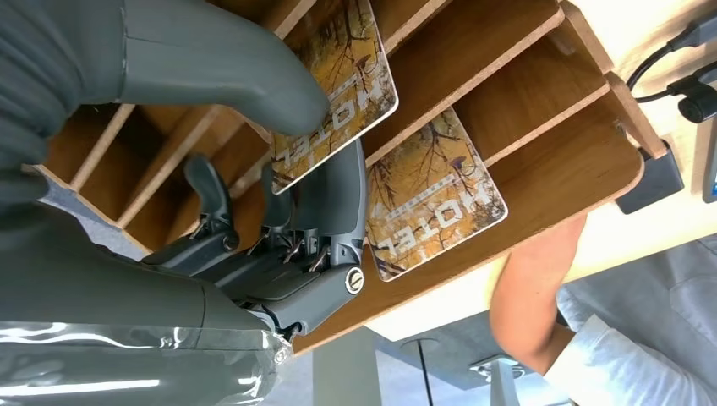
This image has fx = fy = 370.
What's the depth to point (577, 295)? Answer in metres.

around 0.568 m

